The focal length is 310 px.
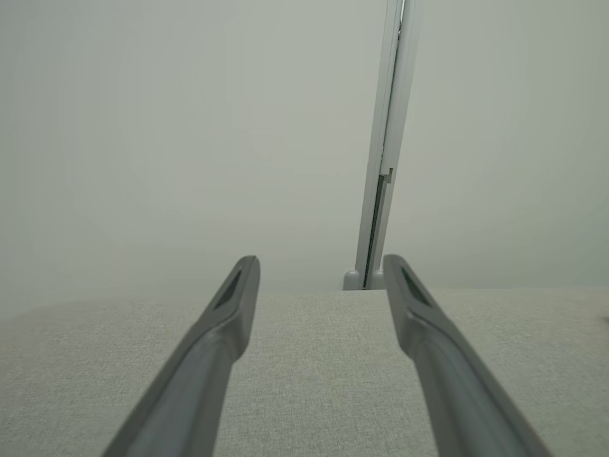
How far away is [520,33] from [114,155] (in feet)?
2.918

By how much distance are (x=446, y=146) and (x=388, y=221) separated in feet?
0.715

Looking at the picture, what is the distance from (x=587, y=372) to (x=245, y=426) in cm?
34.8

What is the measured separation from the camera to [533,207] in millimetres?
760

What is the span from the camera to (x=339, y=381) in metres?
0.280

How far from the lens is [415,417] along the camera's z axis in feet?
0.794

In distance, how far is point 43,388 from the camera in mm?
279

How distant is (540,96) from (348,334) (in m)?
0.726

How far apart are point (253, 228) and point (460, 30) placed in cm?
61.2

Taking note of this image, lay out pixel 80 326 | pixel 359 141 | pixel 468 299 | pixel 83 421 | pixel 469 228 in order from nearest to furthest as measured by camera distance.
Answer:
pixel 83 421 < pixel 80 326 < pixel 468 299 < pixel 359 141 < pixel 469 228

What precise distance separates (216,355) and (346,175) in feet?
2.188

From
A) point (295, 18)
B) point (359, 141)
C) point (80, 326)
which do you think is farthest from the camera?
point (359, 141)

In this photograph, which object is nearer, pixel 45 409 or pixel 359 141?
pixel 45 409

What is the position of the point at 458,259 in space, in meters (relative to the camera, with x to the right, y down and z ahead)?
(0.415, 0.084, 0.799)

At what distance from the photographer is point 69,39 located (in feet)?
1.918

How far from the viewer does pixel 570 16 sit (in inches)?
24.18

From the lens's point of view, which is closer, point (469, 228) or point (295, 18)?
point (295, 18)

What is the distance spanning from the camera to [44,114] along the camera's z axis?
0.624 metres

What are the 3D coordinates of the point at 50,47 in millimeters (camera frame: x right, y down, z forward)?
(-463, -331, 587)

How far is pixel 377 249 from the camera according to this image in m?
0.776

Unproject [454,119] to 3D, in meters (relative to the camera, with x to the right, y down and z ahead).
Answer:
(0.338, -0.248, 0.677)

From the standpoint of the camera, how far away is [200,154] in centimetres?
67.1
